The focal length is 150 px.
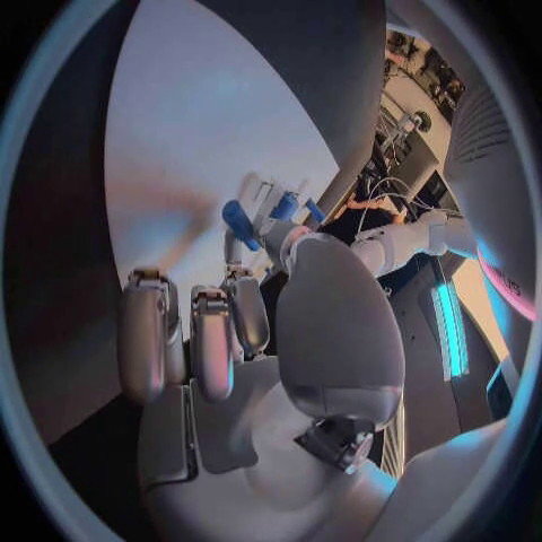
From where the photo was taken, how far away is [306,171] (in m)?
0.201

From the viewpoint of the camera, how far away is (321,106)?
0.120 m

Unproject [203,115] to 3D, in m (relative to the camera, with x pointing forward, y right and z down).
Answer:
(0.064, -0.036, -0.069)

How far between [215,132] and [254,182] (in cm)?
6.5

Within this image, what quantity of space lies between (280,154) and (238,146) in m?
0.056

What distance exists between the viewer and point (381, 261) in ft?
1.107

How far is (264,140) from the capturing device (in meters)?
0.110

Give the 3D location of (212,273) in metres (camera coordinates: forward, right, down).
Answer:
(0.201, -0.076, 0.003)

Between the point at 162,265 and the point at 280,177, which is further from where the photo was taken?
the point at 280,177

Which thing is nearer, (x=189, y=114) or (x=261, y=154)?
(x=189, y=114)

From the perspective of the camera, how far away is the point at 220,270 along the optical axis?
210mm

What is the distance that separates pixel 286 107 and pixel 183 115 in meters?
0.084

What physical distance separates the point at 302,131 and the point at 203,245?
14.0 centimetres

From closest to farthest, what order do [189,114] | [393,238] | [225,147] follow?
[189,114], [225,147], [393,238]

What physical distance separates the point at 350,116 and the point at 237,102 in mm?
211

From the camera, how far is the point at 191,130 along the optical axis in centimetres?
6.5

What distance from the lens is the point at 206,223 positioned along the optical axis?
0.126 m

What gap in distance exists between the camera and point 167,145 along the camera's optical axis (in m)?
0.060

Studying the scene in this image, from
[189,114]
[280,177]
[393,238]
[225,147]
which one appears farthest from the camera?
[393,238]

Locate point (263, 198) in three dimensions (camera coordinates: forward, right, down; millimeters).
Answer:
(145, -4, -58)

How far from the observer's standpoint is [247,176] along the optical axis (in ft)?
0.415

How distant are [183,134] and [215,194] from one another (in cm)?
5.1

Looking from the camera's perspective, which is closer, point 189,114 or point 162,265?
point 189,114
